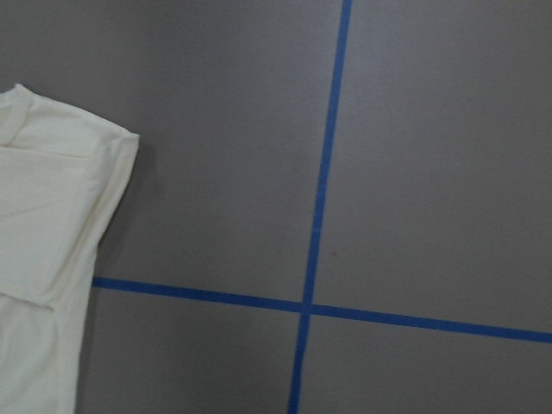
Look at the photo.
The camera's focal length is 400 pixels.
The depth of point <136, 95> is 41.7 cm.
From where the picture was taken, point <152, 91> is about 41.8 cm away.
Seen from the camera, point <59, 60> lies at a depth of 41.9 cm.
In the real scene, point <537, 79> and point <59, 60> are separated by 51.8 cm, point to point.
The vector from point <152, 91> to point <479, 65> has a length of 35.6 cm.
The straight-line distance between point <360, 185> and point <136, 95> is 25.1 cm.
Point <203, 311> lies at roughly 38.9 cm from the camera.
